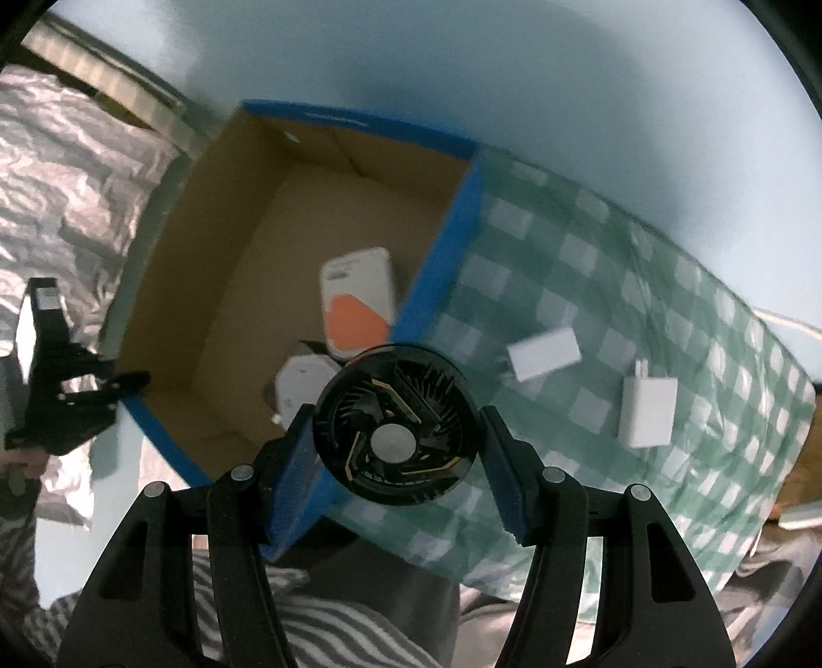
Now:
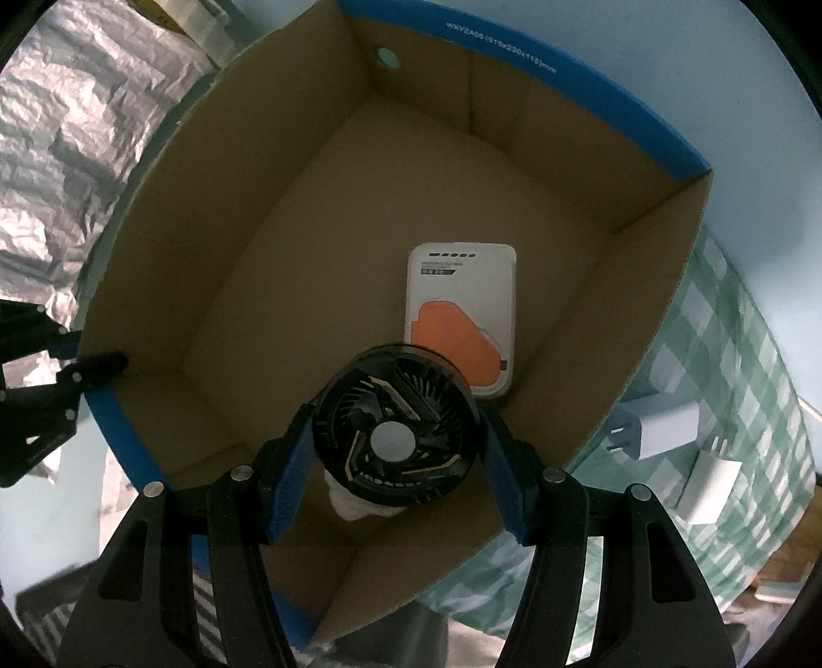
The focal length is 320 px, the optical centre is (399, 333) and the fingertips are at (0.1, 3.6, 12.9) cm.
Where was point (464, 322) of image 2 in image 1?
[359, 305]
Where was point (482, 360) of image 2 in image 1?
[374, 328]
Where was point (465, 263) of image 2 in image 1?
[354, 267]
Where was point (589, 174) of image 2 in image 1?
[425, 178]
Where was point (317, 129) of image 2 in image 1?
[259, 196]
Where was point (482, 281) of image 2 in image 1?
[367, 276]
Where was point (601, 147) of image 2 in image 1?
[416, 158]
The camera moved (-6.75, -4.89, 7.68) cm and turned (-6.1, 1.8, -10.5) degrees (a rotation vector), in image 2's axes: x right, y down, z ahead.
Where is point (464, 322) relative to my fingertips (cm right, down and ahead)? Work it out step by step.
Same point in image 1: (359, 305)
Lens distortion: small
Without the rotation = (359, 305) rotated by (6.1, -1.8, 10.5) degrees = (357, 262)
Disparity in x = 357 − 464 = -107 px
Pixels from centre = 357 − 399 = -42 px
Depth = (focal length × move right − pixels from centre × move ahead) ÷ disparity = (320 × (-6.75) − (-42) × 7.68) ÷ (-107) = (-2160 − (-322.56)) ÷ (-107) = -1837.44 ÷ (-107) = 17.2 cm
Right of the camera = (x − centre x) × depth ÷ focal length = (464 − 399) × 17.2 ÷ 320 = 3.5 cm
Down from the camera = (y − centre y) × depth ÷ focal length = (322 − 333) × 17.2 ÷ 320 = -0.6 cm
Offset = (right, down, depth) − fingertips = (3.5, -0.6, 17.2) − (0.1, 3.6, 12.9) = (3.4, -4.2, 4.3) cm
If I closed now, would that point be between the fingertips? no
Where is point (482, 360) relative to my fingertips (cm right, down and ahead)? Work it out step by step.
Same point in image 1: (374, 328)
Lens distortion: small
Without the rotation = (374, 328) rotated by (6.1, -1.8, 10.5) degrees = (368, 288)
Disparity in x = 368 − 482 = -114 px
Pixels from centre = 368 − 399 = -31 px
Depth = (focal length × move right − pixels from centre × move ahead) ÷ disparity = (320 × (-6.75) − (-31) × 7.68) ÷ (-114) = (-2160 − (-238.08)) ÷ (-114) = -1921.92 ÷ (-114) = 16.9 cm
Right of the camera ≈ 4.5 cm
Down from the camera ≈ 1.5 cm
Offset = (right, down, depth) − fingertips = (4.5, 1.5, 16.9) − (0.1, 3.6, 12.9) = (4.4, -2.1, 4.0) cm
If I closed now, would that point be between the fingertips? no
